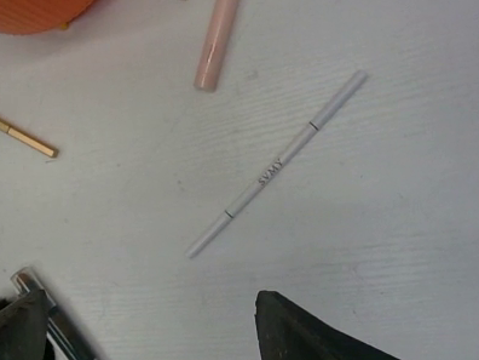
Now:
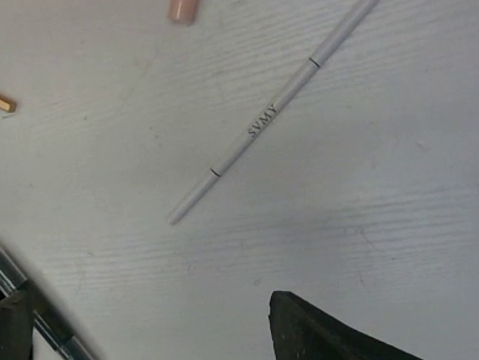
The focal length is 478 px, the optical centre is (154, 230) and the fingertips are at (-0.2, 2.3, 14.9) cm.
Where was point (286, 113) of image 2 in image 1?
[290, 166]
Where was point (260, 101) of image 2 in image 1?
[269, 155]
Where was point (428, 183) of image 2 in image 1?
[410, 228]
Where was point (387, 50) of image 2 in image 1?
[373, 118]
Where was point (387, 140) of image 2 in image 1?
[374, 191]
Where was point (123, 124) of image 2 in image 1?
[151, 171]
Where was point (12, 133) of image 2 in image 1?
[53, 176]
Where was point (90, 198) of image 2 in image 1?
[117, 233]
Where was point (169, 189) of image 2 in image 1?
[188, 228]
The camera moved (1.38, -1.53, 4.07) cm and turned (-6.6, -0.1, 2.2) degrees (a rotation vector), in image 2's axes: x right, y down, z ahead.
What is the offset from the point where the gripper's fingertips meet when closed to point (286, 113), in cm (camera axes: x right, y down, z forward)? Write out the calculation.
In image 1: (290, 166)
Lens distortion: small, but the parallax is too slight for a reliable depth
Depth by eye ≈ 24.4 cm
Right of the camera = (x - centre x) · depth / focal length = (286 - 154) · 24.4 / 478 = 6.7 cm
Down from the camera = (y - centre y) · depth / focal length = (113 - 230) · 24.4 / 478 = -6.0 cm
From the fingertips = (right, down, depth) - fingertips = (6.7, -6.0, 24.4) - (-0.2, 2.3, 14.9) = (6.9, -8.3, 9.5) cm
Between the fingers? no
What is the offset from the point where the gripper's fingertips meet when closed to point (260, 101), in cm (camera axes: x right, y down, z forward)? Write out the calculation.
In image 1: (269, 155)
Lens distortion: small
With the camera's turn undone = (269, 155) rotated by (6.6, 0.1, -2.2) degrees = (269, 93)
Disparity in x = 269 - 260 = 9 px, too small to triangulate
Depth by eye ≈ 24.7 cm
Right of the camera = (x - centre x) · depth / focal length = (260 - 154) · 24.7 / 478 = 5.5 cm
Down from the camera = (y - centre y) · depth / focal length = (101 - 230) · 24.7 / 478 = -6.7 cm
From the fingertips = (right, down, depth) - fingertips = (5.5, -6.7, 24.7) - (-0.2, 2.3, 14.9) = (5.7, -9.0, 9.8) cm
Between the fingers? no
